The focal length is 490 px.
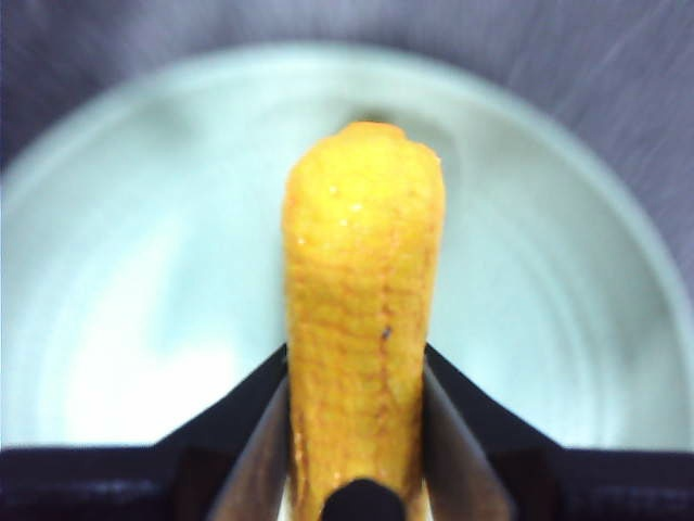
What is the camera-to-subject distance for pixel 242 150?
13.7cm

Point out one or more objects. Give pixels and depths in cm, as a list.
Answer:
- corn [362, 316]: 10.1 cm
- plate [129, 272]: 14.2 cm

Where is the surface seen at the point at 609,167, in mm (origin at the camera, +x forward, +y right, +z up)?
(157, 81, 29)

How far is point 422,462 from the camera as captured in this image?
0.116 m

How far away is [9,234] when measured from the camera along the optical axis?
0.405 feet

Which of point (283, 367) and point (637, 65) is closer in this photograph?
point (283, 367)

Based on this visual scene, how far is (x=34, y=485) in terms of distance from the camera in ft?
0.189

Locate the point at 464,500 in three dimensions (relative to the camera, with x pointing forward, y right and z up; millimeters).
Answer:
(92, 20, -45)

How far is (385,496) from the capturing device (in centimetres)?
9.4

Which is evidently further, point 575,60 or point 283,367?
point 575,60

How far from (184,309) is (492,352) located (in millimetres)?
95

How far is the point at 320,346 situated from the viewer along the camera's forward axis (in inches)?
4.09

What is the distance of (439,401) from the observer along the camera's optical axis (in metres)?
0.106

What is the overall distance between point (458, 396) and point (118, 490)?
2.60 inches

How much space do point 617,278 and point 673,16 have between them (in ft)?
0.294

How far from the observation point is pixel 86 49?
0.146m
